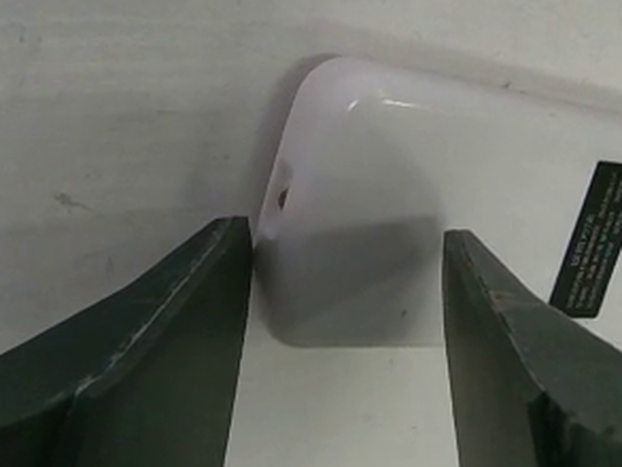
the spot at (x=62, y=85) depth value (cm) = 14.0
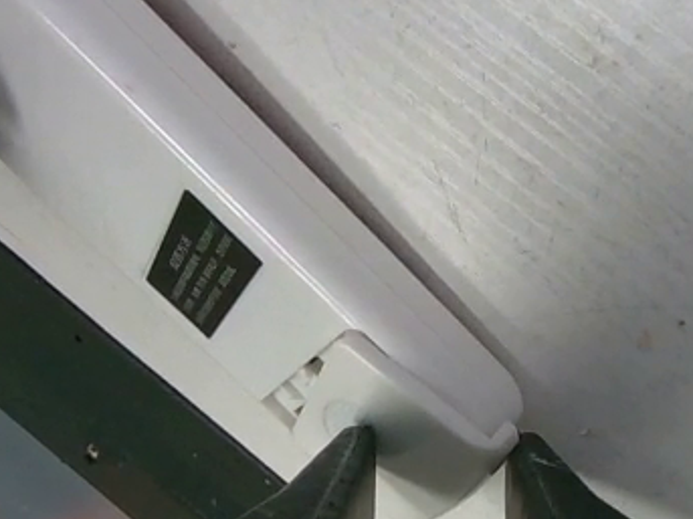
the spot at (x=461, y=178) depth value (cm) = 12.1
